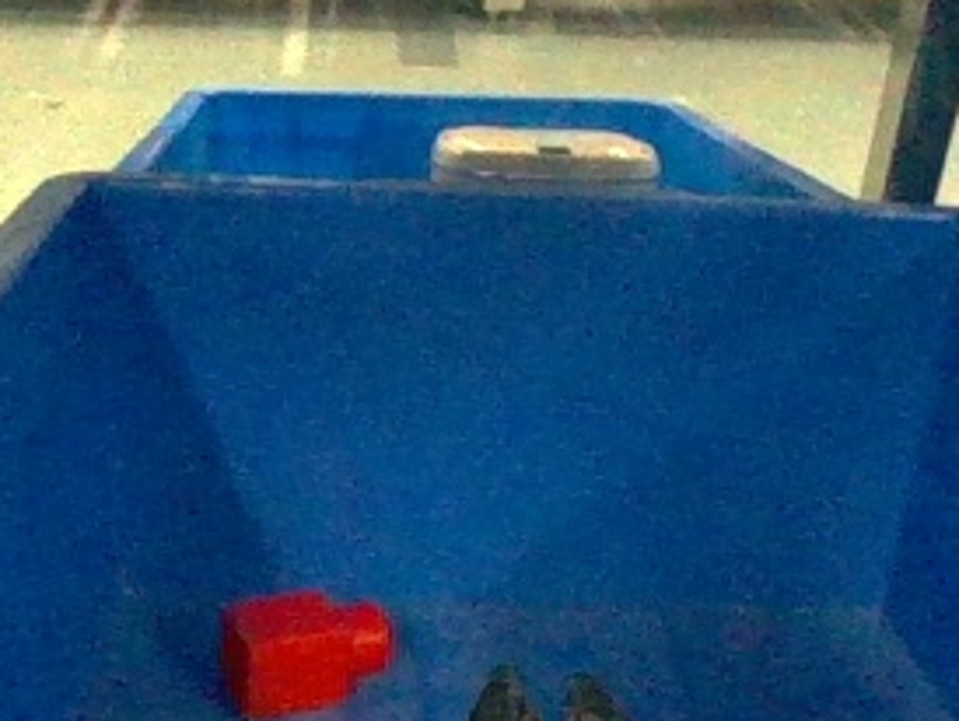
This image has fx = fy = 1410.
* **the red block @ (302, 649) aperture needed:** 4 cm
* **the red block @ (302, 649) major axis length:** 6 cm
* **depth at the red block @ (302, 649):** 49 cm
